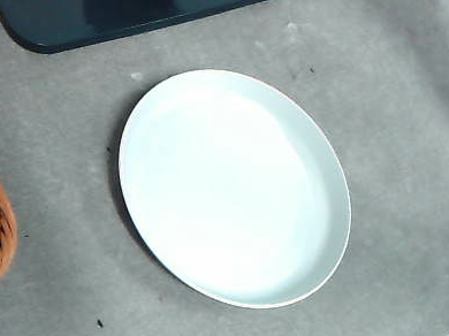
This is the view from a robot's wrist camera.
Width across the plate, please. Use cm.
18.8 centimeters
What's the length of the vector from the tray at column 97, row 8 to the plate at column 235, row 186, in cm?
17.3 centimeters
